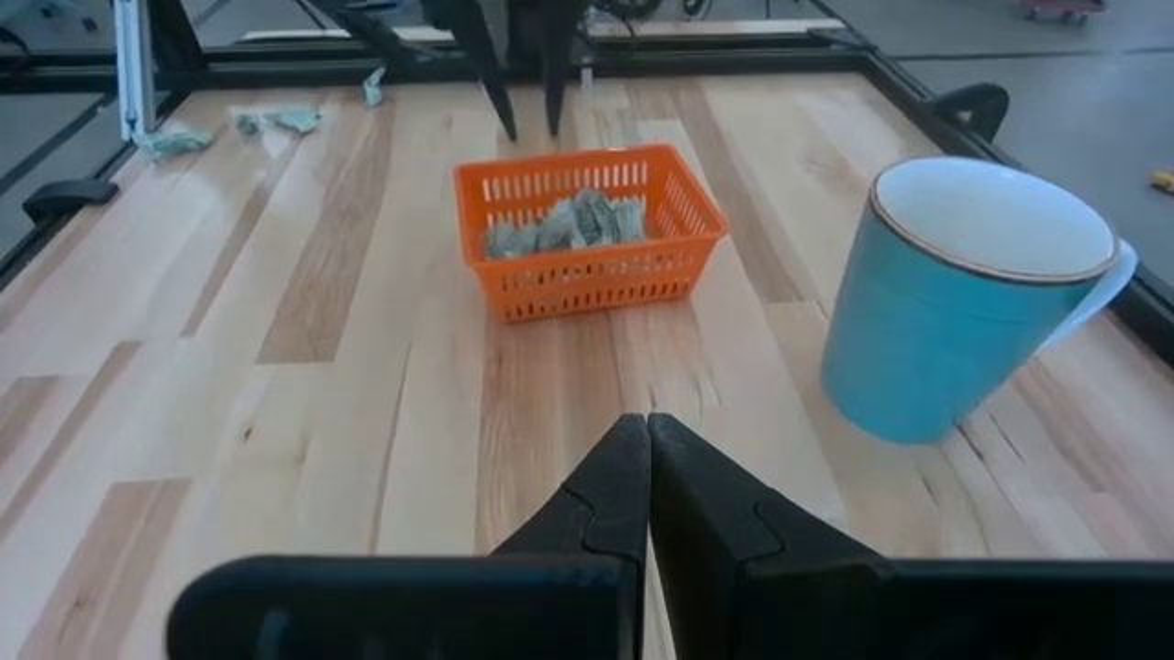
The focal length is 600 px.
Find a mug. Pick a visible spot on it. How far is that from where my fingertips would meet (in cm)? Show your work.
Where the fingertips would meet: at (648, 436), depth ≈ 10.9 cm
Mug: at (987, 259), depth ≈ 22.6 cm
Forward = object depth − fingertip depth = 22.6 − 10.9 = 11.7 cm
Right of the fingertips ≈ 14.1 cm
Down from the fingertips ≈ -4.7 cm
Total distance = √(forward² + right² + down²) = √(11.7² + 14.1² + (-4.7)²) = 18.9 cm
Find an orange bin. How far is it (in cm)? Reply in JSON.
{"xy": [580, 281], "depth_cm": 35.0}
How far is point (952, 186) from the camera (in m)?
0.264
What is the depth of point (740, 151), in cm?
52.7
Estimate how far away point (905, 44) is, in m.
3.059
